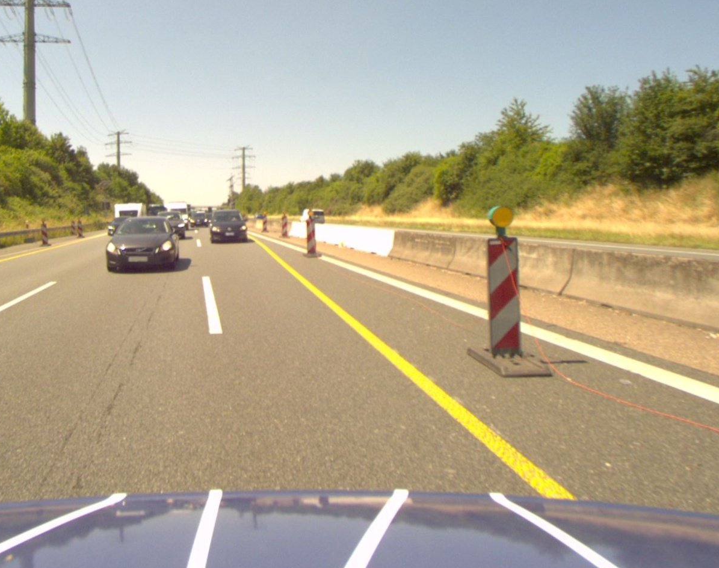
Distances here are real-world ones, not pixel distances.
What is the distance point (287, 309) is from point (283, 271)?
17.5 ft

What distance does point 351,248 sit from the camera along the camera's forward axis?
69.8 ft

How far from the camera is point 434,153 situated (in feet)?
259

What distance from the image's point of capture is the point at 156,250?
1312cm

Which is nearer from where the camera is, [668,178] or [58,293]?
[58,293]

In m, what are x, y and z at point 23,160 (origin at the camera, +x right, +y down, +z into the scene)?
(-33.90, -12.09, 47.93)

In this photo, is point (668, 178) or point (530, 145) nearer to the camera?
point (668, 178)

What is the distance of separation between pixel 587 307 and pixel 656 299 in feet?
3.55

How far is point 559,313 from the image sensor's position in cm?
927

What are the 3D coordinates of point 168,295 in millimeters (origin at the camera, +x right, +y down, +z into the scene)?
(-3861, 258, 10442)

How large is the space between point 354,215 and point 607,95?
39.5m

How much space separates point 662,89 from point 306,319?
40.9 metres

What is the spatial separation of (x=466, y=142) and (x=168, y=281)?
184 feet

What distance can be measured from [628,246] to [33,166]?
5671 centimetres

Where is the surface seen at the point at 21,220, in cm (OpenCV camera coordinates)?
(-2578, -458, 3674)

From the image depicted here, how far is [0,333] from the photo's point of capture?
6.93m

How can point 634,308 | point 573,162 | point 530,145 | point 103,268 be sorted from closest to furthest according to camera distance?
point 634,308 < point 103,268 < point 573,162 < point 530,145

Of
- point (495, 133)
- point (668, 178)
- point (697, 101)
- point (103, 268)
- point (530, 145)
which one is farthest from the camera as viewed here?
point (495, 133)

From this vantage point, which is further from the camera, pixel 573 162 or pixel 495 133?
pixel 495 133

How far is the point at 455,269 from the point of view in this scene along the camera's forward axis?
1343cm

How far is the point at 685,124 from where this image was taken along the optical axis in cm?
3970

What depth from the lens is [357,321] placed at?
27.1 ft

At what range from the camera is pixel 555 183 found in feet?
160
